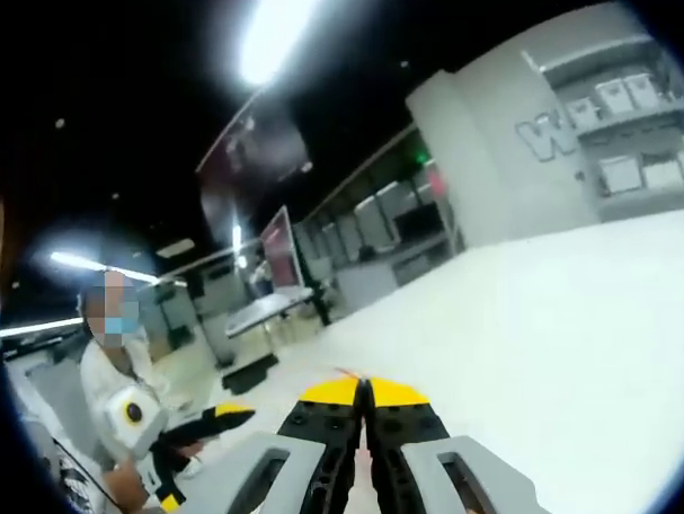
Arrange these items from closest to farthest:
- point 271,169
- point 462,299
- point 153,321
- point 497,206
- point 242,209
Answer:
point 462,299 < point 271,169 < point 242,209 < point 497,206 < point 153,321

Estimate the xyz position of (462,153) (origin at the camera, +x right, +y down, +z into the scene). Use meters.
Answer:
(1.375, -1.218, 2.337)

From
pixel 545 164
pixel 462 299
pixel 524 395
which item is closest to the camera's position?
pixel 524 395

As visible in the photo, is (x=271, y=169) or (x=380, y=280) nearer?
(x=271, y=169)

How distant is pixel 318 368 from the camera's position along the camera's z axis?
46.5cm

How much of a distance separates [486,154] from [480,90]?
0.83 metres

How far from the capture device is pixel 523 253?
62.0cm

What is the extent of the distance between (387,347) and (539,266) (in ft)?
1.46

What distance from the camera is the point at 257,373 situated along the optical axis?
19.64 inches

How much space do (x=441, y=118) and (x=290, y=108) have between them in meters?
2.62

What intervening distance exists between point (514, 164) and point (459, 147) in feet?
2.25

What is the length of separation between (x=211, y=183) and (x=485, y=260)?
106.1 cm

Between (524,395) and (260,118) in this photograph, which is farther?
(260,118)

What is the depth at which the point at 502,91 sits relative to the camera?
1.75 metres

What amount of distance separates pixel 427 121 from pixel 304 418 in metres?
3.19

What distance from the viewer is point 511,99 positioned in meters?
1.72

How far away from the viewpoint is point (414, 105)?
254.3 centimetres

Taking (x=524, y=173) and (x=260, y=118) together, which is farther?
(x=524, y=173)

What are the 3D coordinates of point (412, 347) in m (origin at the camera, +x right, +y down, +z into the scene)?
(0.129, 0.166, 0.403)

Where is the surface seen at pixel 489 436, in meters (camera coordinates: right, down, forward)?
(0.139, 0.172, 0.147)

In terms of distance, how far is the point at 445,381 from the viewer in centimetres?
26.9

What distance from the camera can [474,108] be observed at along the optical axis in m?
2.07

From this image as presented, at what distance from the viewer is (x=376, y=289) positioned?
2.42 m
